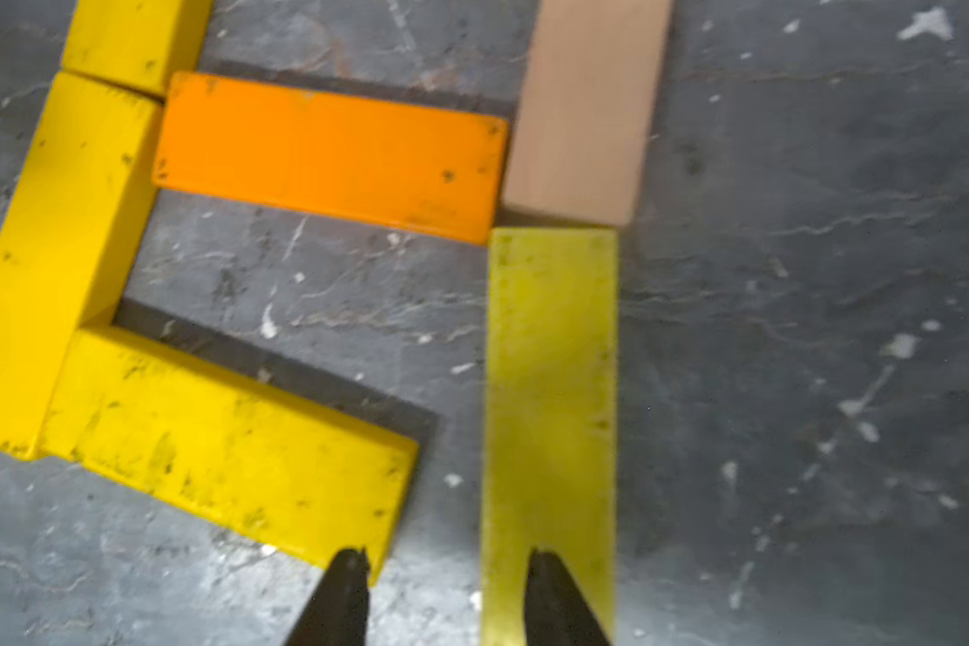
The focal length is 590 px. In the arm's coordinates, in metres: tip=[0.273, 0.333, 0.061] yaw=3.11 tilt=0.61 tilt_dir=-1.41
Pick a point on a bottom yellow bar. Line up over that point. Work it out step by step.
Bottom yellow bar: at (228, 445)
Where the gripper would land: (478, 509)
Offset right in the picture ≈ -0.060 m
Offset up in the picture ≈ 0.010 m
Picture right, in the arm's axes = (cos(yaw), sin(yaw)) = (cos(3.11), sin(3.11)) = (-1.000, 0.032)
Picture up, in the arm's axes = (-sin(yaw), cos(yaw)) = (-0.032, -1.000)
Move = offset right × picture right + offset up × picture up = -0.060 × (-1.000, 0.032) + 0.010 × (-0.032, -1.000) = (0.060, -0.012) m
New position = tip + move = (0.273, 0.333) + (0.060, -0.012) = (0.333, 0.321) m
Distance to move = √(0.060² + (-0.012)²) = 0.061 m
Lined up to begin with (within 0.02 m)? 0.061 ≥ 0.02, so no
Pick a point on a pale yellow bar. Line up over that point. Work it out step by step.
Pale yellow bar: at (548, 427)
Where the gripper would land: (478, 509)
Offset right in the picture ≈ 0.015 m
Offset up in the picture ≈ 0.016 m
Picture right, in the arm's axes = (cos(yaw), sin(yaw)) = (cos(3.11), sin(3.11)) = (-1.000, 0.032)
Picture up, in the arm's axes = (-sin(yaw), cos(yaw)) = (-0.032, -1.000)
Move = offset right × picture right + offset up × picture up = 0.015 × (-1.000, 0.032) + 0.016 × (-0.032, -1.000) = (-0.016, -0.016) m
New position = tip + move = (0.273, 0.333) + (-0.016, -0.016) = (0.257, 0.317) m
Distance to move = √((-0.016)² + (-0.016)²) = 0.023 m
Lined up to begin with (within 0.02 m)? 0.023 ≥ 0.02, so no
